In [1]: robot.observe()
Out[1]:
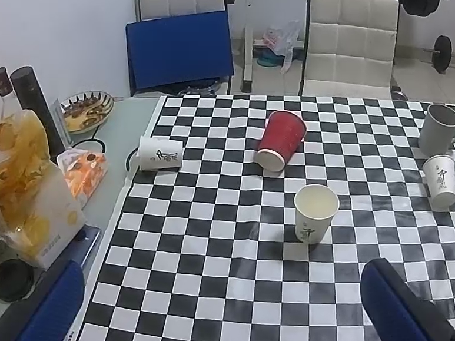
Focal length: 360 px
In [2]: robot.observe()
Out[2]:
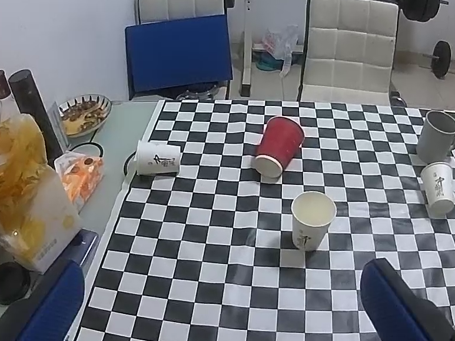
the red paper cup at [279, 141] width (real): 0.075 metres.
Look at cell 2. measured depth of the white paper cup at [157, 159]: 0.725 metres.
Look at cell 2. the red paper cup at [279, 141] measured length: 0.142 metres.
